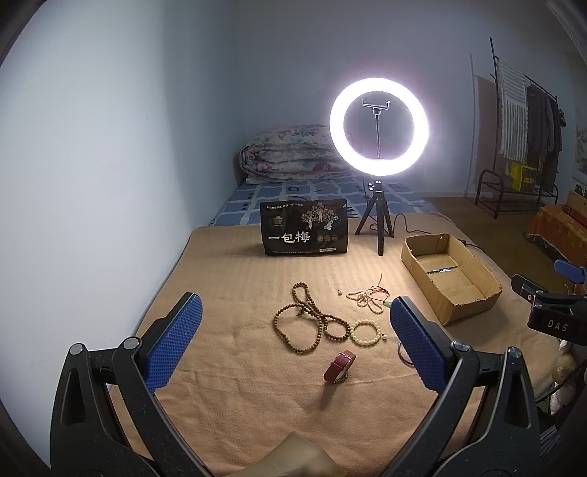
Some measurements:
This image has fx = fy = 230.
the dark snack bag at (294, 227) width (real)	149 millimetres.
closer to camera (the dark snack bag at (294, 227) vs the red watch at (335, 373))	The red watch.
more distant: the black tripod at (378, 199) or the tan blanket at (237, 391)	The black tripod.
